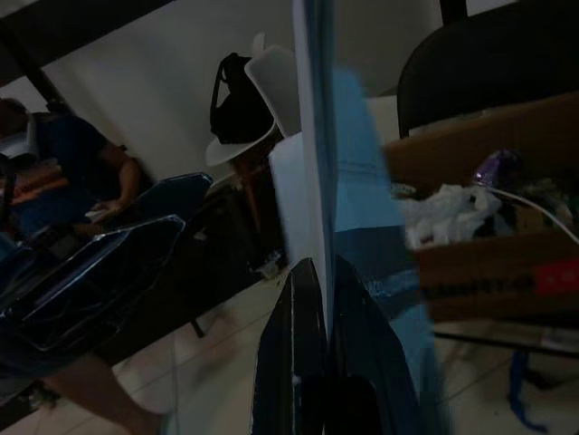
dist the point at (x=337, y=352) to the point at (x=375, y=198) (centimetres) ... 8.3
viewer distance to the point at (x=523, y=194) (centimetres) ... 52.9
d(the point at (x=278, y=317), the point at (x=523, y=194)) (centimetres) ... 56.9
distance between the point at (x=403, y=373) and the point at (x=313, y=366) (centimetres) ... 1.7
the point at (x=494, y=196) depth estimate (centimetres) ... 53.3
the point at (x=375, y=198) depth (from camera) (centimetres) ... 14.3
viewer distance to the point at (x=278, y=317) (centimetres) ... 7.8
the point at (x=313, y=366) distance to camera (centimetres) ... 6.5
